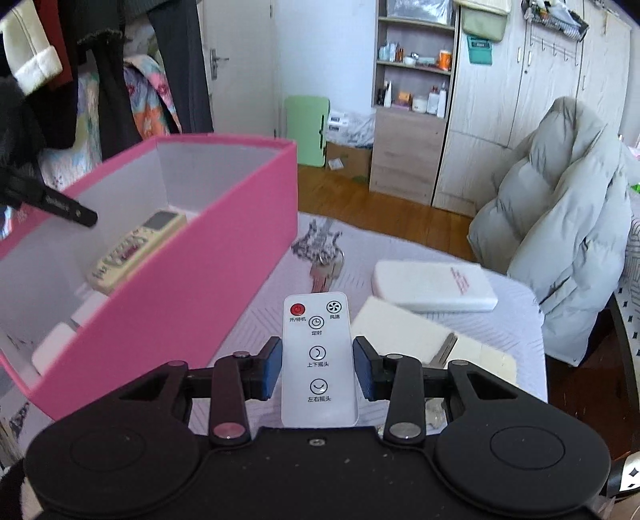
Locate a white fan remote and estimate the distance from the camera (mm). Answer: (318, 356), 130 mm
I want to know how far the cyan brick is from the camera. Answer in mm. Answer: Cyan brick not visible.
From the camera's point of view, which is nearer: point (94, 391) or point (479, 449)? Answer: point (479, 449)
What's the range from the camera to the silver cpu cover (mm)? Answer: Not in view.
